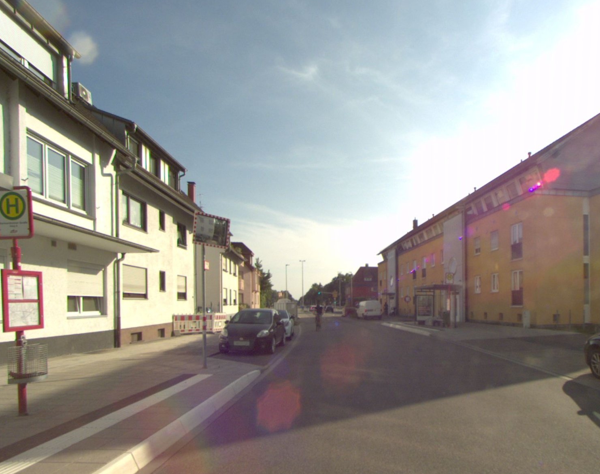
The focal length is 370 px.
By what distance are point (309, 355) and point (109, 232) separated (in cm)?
767

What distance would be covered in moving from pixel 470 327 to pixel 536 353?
11300 mm

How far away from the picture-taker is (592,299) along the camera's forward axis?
58.8 feet

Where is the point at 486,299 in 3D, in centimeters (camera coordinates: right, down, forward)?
(1293, 414, 2331)

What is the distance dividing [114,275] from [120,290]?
1.38 m

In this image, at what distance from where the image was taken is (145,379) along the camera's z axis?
7.87 m

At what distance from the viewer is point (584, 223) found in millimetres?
18729

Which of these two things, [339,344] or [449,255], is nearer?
[339,344]

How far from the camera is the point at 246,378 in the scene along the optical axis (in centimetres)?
795

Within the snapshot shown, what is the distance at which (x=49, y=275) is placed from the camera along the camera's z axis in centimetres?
1077

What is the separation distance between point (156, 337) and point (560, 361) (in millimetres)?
15559

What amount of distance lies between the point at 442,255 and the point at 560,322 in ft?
47.7

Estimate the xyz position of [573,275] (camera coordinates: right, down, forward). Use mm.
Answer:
(15244, 1919, 18112)

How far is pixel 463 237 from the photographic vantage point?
26705mm

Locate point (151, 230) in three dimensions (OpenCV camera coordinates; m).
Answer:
(-6.15, -0.10, 17.63)

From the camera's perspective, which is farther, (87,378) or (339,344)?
(339,344)

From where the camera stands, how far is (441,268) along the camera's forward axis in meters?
31.7

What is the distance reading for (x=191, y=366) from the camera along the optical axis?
9647 millimetres

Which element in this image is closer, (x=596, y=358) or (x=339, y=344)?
(x=596, y=358)

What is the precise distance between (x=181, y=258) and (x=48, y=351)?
1065 centimetres

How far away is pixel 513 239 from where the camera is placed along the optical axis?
20792 mm

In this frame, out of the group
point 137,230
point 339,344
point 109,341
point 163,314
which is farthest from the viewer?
point 163,314

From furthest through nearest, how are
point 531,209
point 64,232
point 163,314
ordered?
point 531,209, point 163,314, point 64,232
